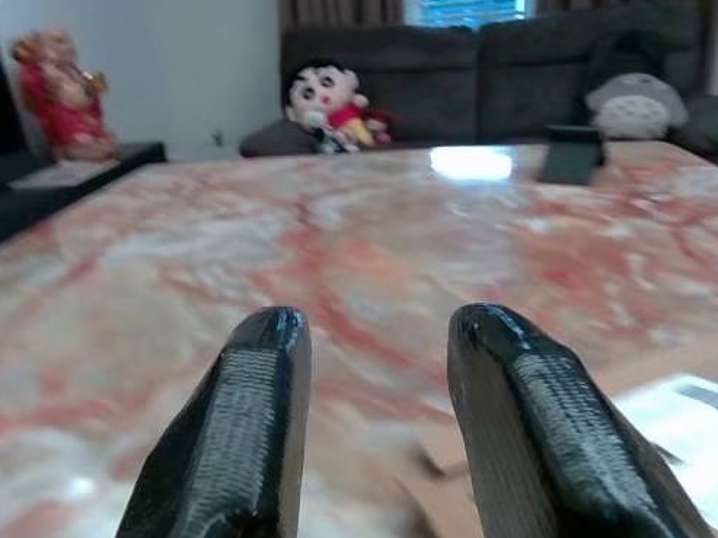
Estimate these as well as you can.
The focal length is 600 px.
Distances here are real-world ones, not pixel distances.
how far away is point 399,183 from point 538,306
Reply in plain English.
The 3D distance between point 538,306 and point 399,183 comes to 15.1 in.

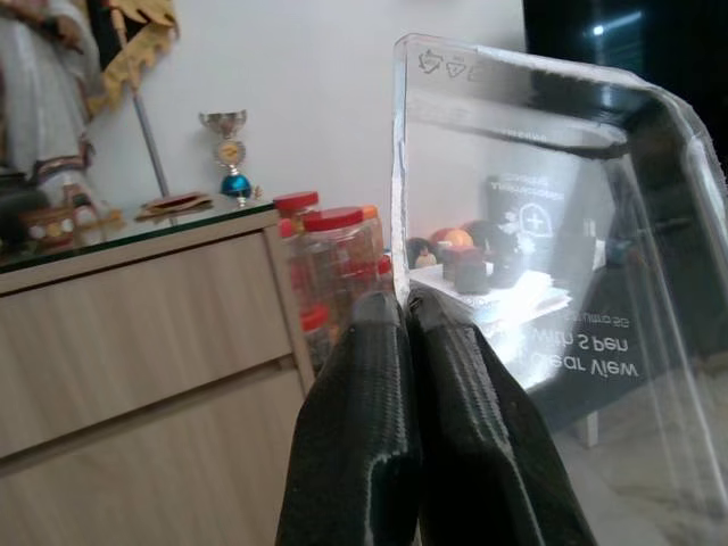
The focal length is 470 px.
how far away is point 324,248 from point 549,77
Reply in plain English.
The 3D distance between point 549,77 and point 324,248 comes to 28.0 in.

